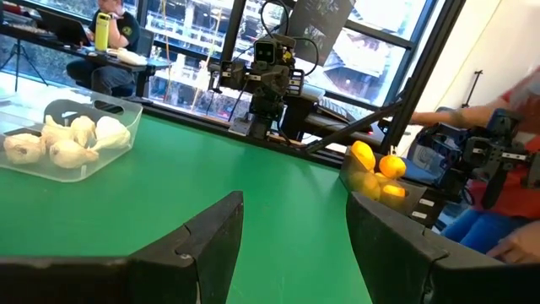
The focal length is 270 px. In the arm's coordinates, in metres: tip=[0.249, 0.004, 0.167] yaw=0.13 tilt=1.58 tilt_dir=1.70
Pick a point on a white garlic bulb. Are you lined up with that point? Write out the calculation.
White garlic bulb: pixel (25, 149)
Going straight down, the gripper lands: below the picture
Error right in the picture ~ -0.306 m
Error up in the picture ~ 0.240 m
Picture right, in the arm's axes = (cos(yaw), sin(yaw)) = (cos(0.13), sin(0.13)) = (0.992, 0.130)
Picture up, in the arm's axes = (-sin(yaw), cos(yaw)) = (-0.130, 0.992)
Move = error right * picture right + error up * picture up = -0.306 * (0.992, 0.130) + 0.240 * (-0.130, 0.992) = (-0.335, 0.198) m
New position = tip + move = (0.249, 0.004) + (-0.335, 0.198) = (-0.086, 0.202) m
Length of the move = sqrt((-0.335)**2 + 0.198**2) = 0.389 m
Lined up (within 0.02 m)? 0.389 >= 0.02, so no
